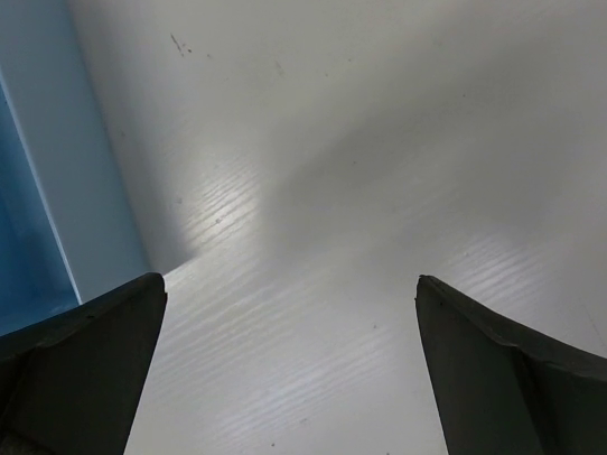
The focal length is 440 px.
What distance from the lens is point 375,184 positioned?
0.239 meters

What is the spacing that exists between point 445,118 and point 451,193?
40 millimetres

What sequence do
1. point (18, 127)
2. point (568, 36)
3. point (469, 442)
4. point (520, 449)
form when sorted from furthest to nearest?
point (568, 36)
point (18, 127)
point (469, 442)
point (520, 449)

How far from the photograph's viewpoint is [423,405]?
26.1cm

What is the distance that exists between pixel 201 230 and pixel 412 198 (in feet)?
0.390

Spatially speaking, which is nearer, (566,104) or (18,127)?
(18,127)

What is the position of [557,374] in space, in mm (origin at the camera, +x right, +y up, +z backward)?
(39, -23, -67)

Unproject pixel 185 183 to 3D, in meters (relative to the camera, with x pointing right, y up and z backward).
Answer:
(-0.066, 0.025, -0.245)

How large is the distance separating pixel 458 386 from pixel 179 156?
188 mm

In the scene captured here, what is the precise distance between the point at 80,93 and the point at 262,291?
14.2 cm

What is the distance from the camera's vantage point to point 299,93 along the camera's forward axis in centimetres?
23.2

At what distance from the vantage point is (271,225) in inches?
9.70

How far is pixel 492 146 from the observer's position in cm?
23.2

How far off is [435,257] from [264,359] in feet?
0.380

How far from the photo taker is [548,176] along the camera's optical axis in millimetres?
233

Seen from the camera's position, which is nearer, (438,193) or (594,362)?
(594,362)

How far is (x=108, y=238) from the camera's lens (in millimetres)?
216

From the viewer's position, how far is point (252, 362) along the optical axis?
26.2 centimetres

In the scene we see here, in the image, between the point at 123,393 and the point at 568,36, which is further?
the point at 568,36

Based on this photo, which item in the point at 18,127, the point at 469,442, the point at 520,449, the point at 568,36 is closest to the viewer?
the point at 520,449

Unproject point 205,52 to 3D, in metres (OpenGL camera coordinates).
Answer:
(-0.052, 0.092, -0.231)

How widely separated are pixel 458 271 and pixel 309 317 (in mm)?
88

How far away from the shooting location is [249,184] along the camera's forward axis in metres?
0.243
